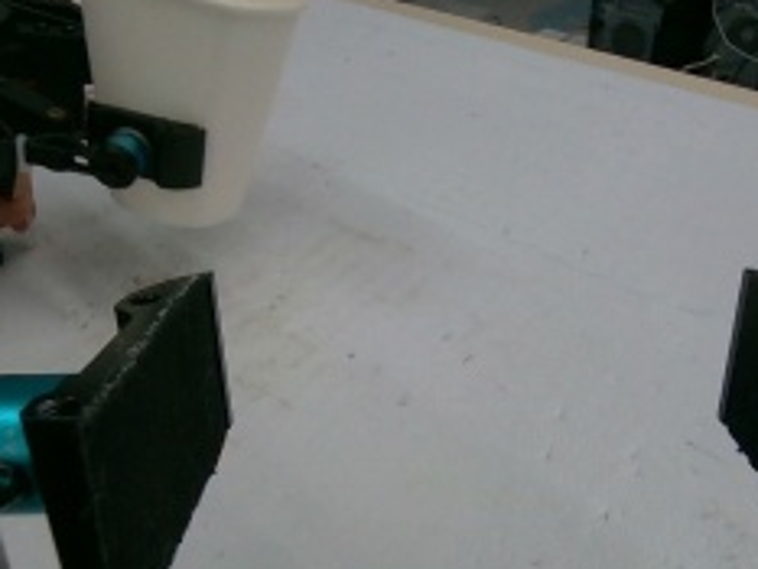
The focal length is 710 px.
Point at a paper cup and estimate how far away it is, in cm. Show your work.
Location: (187, 21)
Endpoints: (95, 95), (271, 95)
Span in the image = 271 - 95 = 176 px
True span ≈ 6.0 cm
Depth = focal length * true span / span in the image = 710 * 6.0 / 176 = 24.2 cm
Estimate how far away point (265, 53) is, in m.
0.244
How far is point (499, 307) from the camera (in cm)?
29.0
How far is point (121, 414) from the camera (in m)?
0.078
